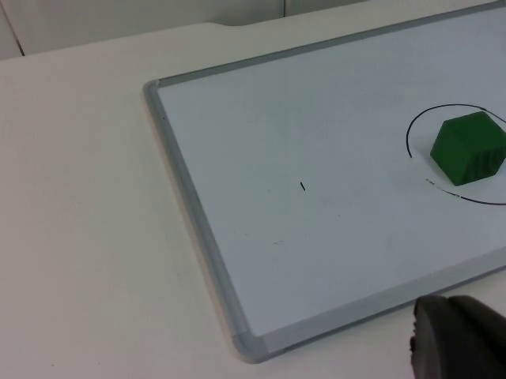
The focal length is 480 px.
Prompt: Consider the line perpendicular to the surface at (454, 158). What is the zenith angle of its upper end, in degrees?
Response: 89°

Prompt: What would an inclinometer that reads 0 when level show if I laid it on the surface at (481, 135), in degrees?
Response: 3°

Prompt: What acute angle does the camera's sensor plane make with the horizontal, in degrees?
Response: 42°

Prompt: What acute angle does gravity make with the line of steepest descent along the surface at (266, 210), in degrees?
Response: 89°

